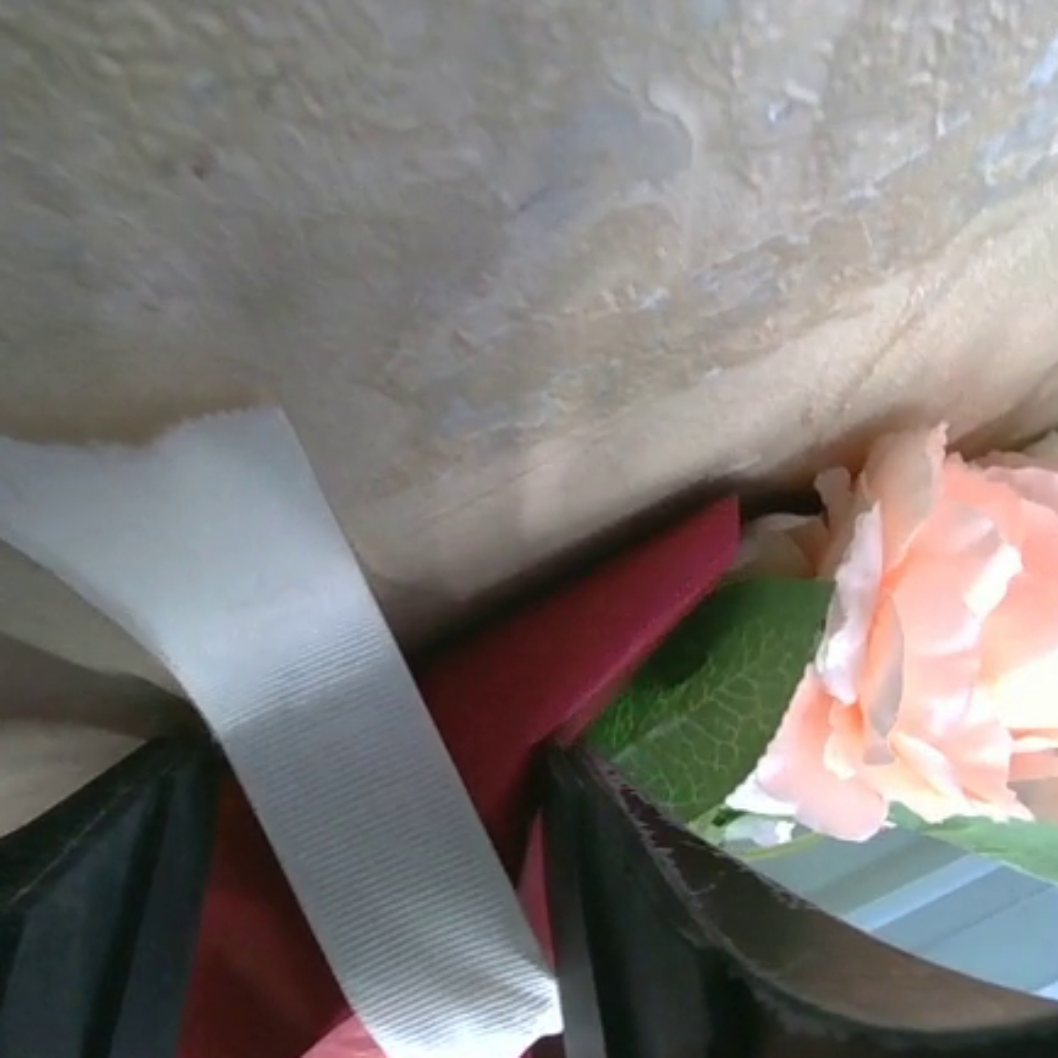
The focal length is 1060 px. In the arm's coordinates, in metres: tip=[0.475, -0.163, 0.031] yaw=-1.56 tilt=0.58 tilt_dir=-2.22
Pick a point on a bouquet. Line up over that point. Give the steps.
Bouquet: at (981, 656)
Where the gripper would land: (376, 754)
Offset right in the picture ≈ 0.089 m
Offset up in the picture ≈ -0.004 m
Picture right, in the arm's axes = (cos(yaw), sin(yaw)) = (cos(-1.56), sin(-1.56)) = (0.011, -1.000)
Picture up, in the arm's axes = (-sin(yaw), cos(yaw)) = (1.000, 0.011)
Move = offset right * picture right + offset up * picture up = 0.089 * (0.011, -1.000) + (-0.004) * (1.000, 0.011) = (-0.003, -0.089) m
Goal = tip + move = (0.475, -0.163) + (-0.003, -0.089) = (0.472, -0.252) m
Length of the move = sqrt((-0.003)^2 + (-0.089)^2) = 0.089 m
Lined up to begin with (within 0.02 m)? 0.089 >= 0.02, so no
